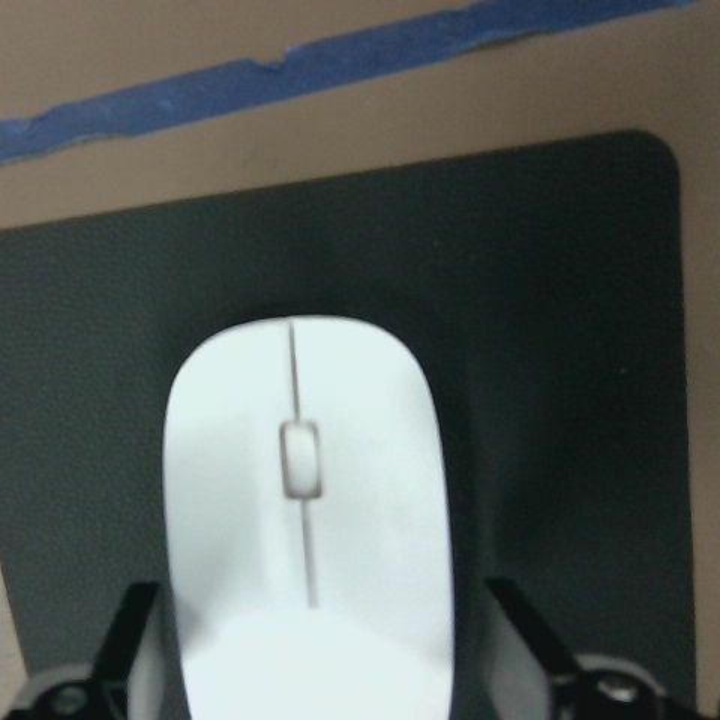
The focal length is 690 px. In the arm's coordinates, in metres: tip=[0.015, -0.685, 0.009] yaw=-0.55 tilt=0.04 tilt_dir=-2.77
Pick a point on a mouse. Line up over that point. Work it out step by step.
Mouse: at (309, 533)
Spot straight below the gripper: (320, 615)
Offset right in the picture ≈ -0.002 m
Offset up in the picture ≈ 0.025 m
Picture right, in the arm's axes = (cos(yaw), sin(yaw)) = (cos(-0.55), sin(-0.55)) = (0.853, -0.523)
Picture up, in the arm's axes = (-sin(yaw), cos(yaw)) = (0.523, 0.853)
Move = offset right × picture right + offset up × picture up = -0.002 × (0.853, -0.523) + 0.025 × (0.523, 0.853) = (0.011, 0.022) m
New position = tip + move = (0.015, -0.685) + (0.011, 0.022) = (0.026, -0.663) m
Length of the move = √(0.011² + 0.022²) = 0.025 m
Lined up already (within 0.02 m)? 0.025 ≥ 0.02, so no
